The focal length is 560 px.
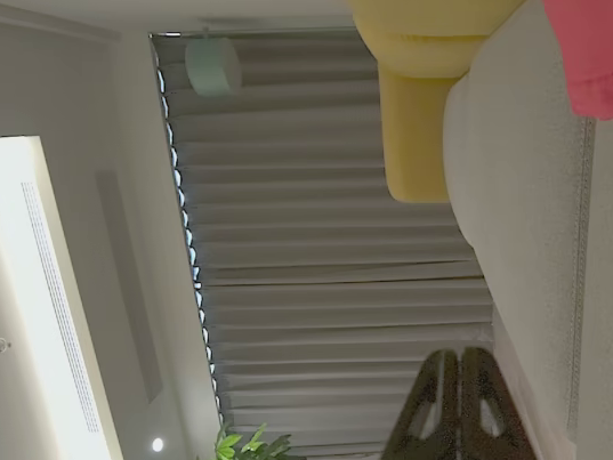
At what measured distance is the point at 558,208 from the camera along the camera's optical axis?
1.827ft

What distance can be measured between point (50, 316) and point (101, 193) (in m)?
0.771

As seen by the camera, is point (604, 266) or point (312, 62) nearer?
point (604, 266)

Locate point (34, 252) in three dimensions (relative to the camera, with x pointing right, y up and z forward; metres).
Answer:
(-1.338, -0.139, 3.272)

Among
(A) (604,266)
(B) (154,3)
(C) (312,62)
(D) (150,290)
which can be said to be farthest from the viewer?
(D) (150,290)

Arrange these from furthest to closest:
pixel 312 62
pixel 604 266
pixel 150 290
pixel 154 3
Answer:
1. pixel 150 290
2. pixel 312 62
3. pixel 154 3
4. pixel 604 266

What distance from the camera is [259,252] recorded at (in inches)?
154.66

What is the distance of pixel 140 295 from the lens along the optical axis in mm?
3989

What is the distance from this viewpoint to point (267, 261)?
3.926 m

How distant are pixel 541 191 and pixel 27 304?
311.1 cm

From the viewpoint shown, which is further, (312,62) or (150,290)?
(150,290)

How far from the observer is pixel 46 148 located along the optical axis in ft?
10.759

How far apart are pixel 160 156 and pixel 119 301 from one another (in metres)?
0.923

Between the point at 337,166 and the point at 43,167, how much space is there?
1.531 m

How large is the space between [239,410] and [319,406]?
58.0cm

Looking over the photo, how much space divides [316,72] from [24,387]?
2319mm

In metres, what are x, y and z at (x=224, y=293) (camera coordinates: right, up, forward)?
(-0.538, -0.441, 4.039)

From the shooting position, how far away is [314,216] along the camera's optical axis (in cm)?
380.1

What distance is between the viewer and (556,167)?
0.558m

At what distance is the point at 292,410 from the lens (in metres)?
4.125

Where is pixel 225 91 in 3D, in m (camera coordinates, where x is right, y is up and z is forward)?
(-0.394, 0.706, 3.291)

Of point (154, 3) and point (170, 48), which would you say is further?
point (170, 48)

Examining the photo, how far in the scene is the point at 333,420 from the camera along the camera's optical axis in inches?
160.90
